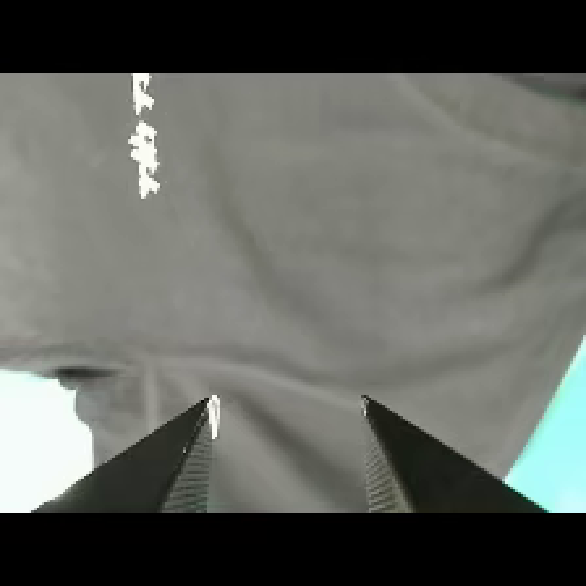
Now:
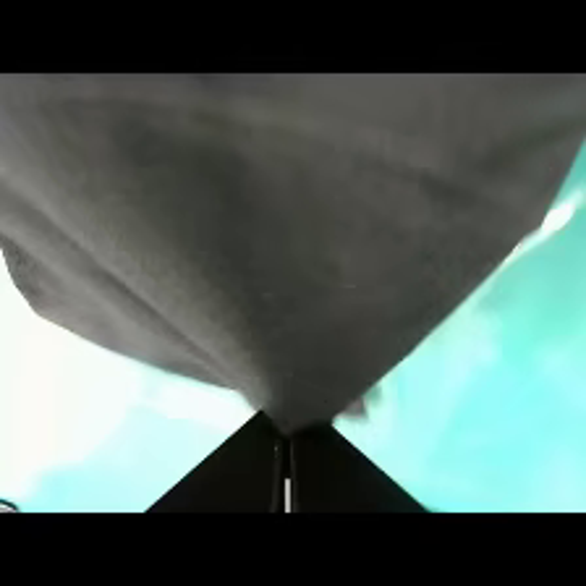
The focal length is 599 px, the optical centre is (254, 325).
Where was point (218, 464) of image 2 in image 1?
on the gripper
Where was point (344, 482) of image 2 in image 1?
on the gripper
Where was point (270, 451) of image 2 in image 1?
on the gripper
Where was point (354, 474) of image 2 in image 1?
on the gripper
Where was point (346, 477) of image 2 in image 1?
on the gripper
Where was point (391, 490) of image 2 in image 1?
on the gripper
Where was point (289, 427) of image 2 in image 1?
on the gripper
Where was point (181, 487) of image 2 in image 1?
on the gripper
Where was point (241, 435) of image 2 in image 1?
on the gripper
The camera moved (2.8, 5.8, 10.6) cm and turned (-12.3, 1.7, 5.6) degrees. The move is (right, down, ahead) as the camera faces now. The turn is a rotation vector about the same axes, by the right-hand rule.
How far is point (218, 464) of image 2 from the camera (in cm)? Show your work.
Same point in image 1: it moves with the camera, so can't triangulate
Depth by eye ≈ 12.3 cm
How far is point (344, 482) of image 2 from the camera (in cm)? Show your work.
Same point in image 1: it moves with the camera, so can't triangulate
Depth by eye ≈ 11.4 cm
